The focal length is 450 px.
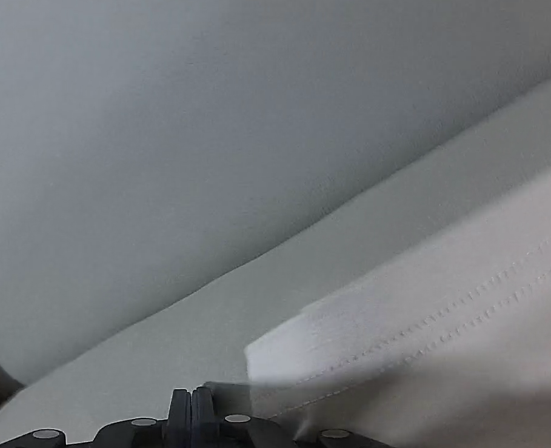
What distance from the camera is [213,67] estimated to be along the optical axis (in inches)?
9.44

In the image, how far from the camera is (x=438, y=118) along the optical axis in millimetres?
211

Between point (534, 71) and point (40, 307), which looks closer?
point (534, 71)

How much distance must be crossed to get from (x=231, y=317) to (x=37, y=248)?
0.223 m

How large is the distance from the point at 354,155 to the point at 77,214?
0.201 metres

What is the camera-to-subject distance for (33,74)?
0.281 meters

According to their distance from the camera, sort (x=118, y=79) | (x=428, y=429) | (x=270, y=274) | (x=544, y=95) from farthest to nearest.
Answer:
(x=118, y=79) > (x=270, y=274) > (x=544, y=95) > (x=428, y=429)

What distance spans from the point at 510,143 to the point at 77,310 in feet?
1.093

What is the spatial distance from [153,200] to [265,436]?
21.2cm

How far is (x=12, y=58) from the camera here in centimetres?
28.3

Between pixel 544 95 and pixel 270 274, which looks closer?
pixel 544 95

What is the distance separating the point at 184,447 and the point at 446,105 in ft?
0.619

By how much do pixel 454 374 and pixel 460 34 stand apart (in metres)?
0.159

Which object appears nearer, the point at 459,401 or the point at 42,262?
the point at 459,401

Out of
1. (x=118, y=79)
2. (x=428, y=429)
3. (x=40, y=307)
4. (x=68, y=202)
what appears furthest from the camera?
(x=40, y=307)

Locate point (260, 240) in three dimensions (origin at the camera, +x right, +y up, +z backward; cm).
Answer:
(-0.9, -1.0, -26.7)

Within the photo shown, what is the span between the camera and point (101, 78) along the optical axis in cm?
26.4

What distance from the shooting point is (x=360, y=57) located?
21.4 cm

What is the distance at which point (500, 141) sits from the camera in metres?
0.164

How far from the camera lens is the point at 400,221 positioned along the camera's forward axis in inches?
6.83

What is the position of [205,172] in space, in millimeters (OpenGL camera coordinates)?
(-40, 30, -265)

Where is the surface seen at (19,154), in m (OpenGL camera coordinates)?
(-0.193, 0.060, -0.312)

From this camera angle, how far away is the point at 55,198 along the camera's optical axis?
31.3cm
